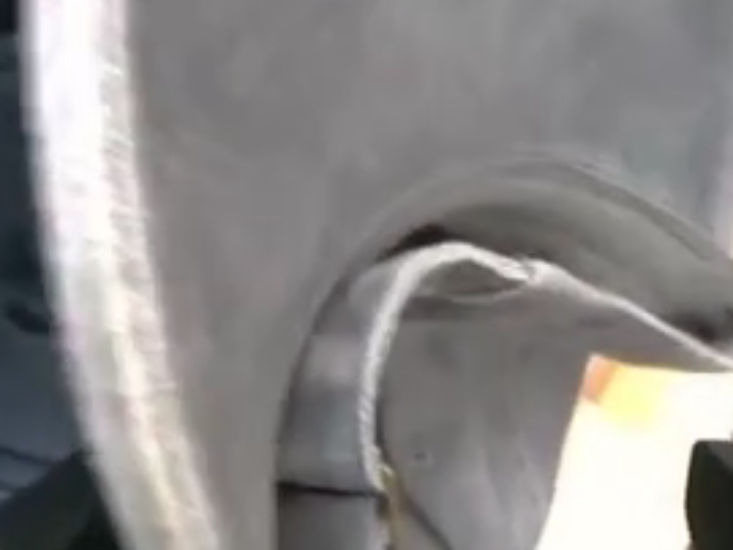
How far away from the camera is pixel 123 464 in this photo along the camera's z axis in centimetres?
6.7

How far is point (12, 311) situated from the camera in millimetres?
158

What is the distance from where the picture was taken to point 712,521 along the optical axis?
9.0 centimetres

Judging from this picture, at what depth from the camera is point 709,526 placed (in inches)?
3.56

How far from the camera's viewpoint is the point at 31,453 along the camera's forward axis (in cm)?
16.2

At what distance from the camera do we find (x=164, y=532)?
67mm

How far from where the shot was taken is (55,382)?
0.539 ft
